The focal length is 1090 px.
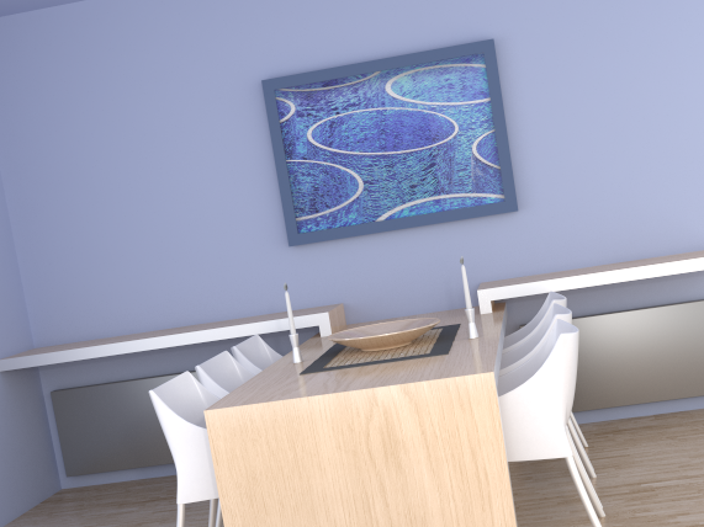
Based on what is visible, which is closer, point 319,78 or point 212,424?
point 212,424

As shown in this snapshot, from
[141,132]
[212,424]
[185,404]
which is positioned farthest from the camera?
[141,132]

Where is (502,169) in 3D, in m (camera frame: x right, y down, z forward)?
(0.79, -0.49, 5.78)

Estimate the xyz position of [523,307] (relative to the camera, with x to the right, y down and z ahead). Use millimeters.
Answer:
(925, 237, 5876)

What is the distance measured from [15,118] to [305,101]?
5.49ft

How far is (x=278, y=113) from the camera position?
234 inches

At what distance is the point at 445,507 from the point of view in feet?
11.9

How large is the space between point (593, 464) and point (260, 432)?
192cm

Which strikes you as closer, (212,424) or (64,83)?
(212,424)

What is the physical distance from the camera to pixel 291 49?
236 inches

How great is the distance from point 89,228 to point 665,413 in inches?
132

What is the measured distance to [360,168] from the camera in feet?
19.3

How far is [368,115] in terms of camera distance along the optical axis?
5873 millimetres

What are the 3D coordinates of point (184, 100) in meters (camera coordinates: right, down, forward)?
(-0.92, -0.89, 6.10)

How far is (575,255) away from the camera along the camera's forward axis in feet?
19.1

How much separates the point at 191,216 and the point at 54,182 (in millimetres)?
812

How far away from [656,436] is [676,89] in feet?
5.91

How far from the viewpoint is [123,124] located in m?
6.16

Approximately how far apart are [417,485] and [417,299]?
2383mm

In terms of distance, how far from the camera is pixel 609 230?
5780 mm

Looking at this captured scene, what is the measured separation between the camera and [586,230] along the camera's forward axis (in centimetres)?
580

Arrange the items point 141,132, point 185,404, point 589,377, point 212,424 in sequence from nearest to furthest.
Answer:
1. point 212,424
2. point 185,404
3. point 589,377
4. point 141,132

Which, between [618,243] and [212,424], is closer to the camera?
[212,424]
